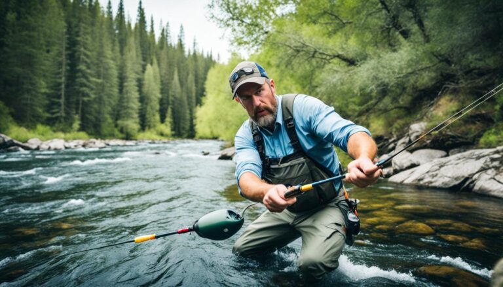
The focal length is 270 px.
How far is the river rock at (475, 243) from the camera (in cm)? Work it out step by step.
Edge pixels: (461, 244), (486, 246)
Real span: about 33.9 cm
Apparent span = sqrt((486 - 461)^2 + (246 - 244)^2) = 25 px
Depth = focal length * real span / apparent span = 270 * 33.9 / 25 = 366.1 cm
